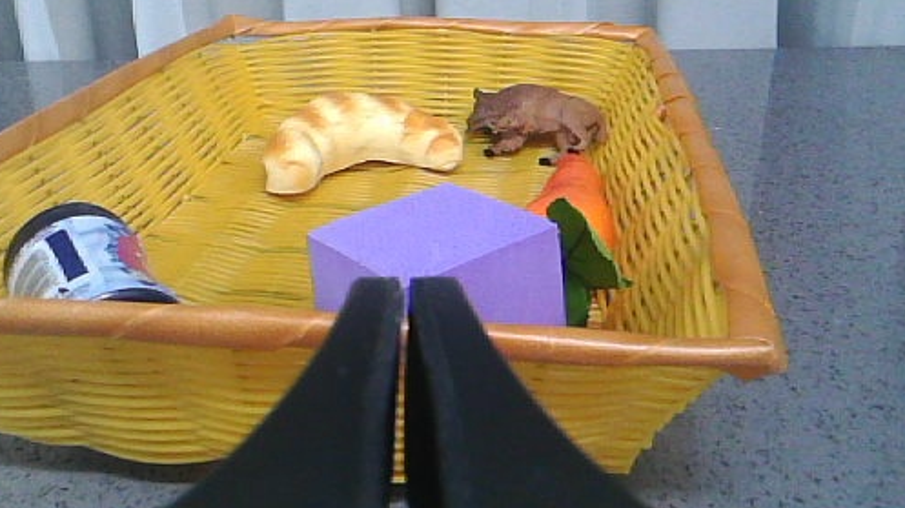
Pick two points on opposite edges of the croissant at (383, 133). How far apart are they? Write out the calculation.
Real size ≈ 10.5 cm
Opposite edges: (264, 151), (450, 123)
Apparent size = √((450 − 264)² + (151 − 123)²) = 188 px
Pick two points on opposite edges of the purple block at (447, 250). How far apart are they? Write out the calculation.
Real size ≈ 8.3 cm
Opposite edges: (310, 241), (562, 259)
Apparent size = √((562 − 310)² + (259 − 241)²) = 253 px
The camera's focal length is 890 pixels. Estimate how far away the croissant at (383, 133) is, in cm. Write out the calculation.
Depth = focal length × real size ÷ apparent size = 890 × 10.5 ÷ 188 = 49.7 cm
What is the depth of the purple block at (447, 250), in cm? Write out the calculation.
Depth = focal length × real size ÷ apparent size = 890 × 8.3 ÷ 253 = 29.2 cm
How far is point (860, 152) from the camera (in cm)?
52.1
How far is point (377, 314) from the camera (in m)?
0.10
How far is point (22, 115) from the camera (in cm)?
65.2
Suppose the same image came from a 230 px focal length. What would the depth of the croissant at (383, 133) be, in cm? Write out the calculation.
Depth = focal length × real size ÷ apparent size = 230 × 10.5 ÷ 188 = 12.8 cm
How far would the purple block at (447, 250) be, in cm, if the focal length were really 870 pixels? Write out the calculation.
Depth = focal length × real size ÷ apparent size = 870 × 8.3 ÷ 253 = 28.5 cm
